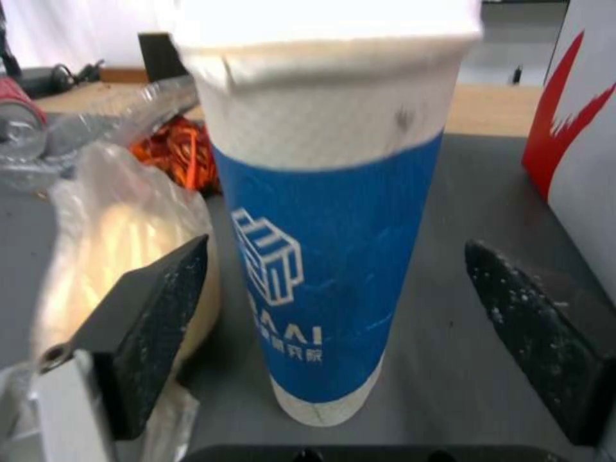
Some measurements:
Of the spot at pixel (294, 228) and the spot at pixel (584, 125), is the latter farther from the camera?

yep

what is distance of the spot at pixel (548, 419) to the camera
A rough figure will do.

14 centimeters

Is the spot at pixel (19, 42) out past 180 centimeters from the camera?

nope

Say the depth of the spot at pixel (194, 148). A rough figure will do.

28 centimeters

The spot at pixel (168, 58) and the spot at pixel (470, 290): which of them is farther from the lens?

the spot at pixel (168, 58)

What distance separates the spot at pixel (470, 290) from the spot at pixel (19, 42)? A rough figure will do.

103 centimeters

